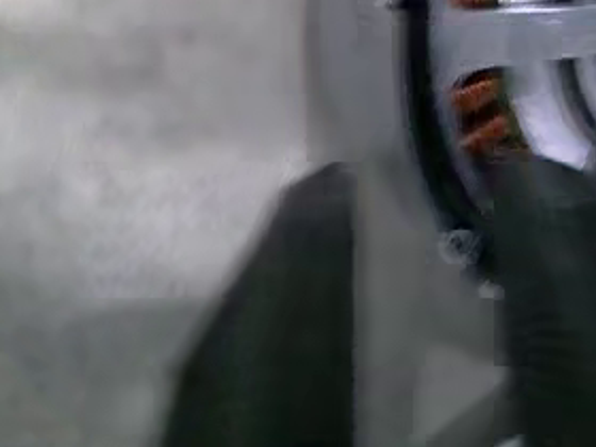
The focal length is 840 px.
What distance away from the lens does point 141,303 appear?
0.113 meters

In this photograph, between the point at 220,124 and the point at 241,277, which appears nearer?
the point at 241,277

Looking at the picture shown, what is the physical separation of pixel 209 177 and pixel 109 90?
0.017m

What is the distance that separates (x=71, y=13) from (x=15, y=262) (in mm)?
31

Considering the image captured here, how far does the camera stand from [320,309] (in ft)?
0.241

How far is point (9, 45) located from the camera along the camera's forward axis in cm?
9.6

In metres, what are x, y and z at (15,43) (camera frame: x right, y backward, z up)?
(-0.032, -0.096, 0.020)

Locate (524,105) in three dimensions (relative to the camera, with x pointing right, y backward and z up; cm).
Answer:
(2.8, -10.2, 1.4)

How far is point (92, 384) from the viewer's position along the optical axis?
115 mm

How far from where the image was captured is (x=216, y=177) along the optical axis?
110 mm

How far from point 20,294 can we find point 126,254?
1.3cm

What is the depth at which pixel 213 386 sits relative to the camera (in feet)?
0.234

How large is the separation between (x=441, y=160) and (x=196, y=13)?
1.37 inches

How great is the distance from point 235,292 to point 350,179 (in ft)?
0.079

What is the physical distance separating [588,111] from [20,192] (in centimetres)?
7.0

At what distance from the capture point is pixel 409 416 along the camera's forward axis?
0.128m

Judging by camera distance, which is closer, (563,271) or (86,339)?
(563,271)

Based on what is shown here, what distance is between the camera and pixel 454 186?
10.5 cm

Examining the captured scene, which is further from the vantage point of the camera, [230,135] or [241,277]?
[230,135]

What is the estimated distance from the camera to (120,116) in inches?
4.06

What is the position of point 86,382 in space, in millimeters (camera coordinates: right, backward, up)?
(-27, -115, -20)
